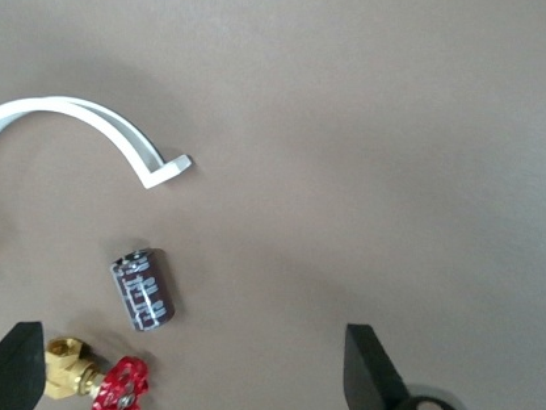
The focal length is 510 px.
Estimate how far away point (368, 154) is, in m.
0.311
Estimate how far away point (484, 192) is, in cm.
30.3
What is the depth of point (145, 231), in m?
0.347
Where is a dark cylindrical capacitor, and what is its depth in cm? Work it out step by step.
Location: (138, 277)
Endpoints: (130, 254), (156, 326)
Size in the image = sqrt((156 - 130)^2 + (326 - 254)^2) = 77 px
Real size: about 4.9 cm
Depth = focal length * real size / size in the image = 510 * 4.9 / 77 = 32.5 cm
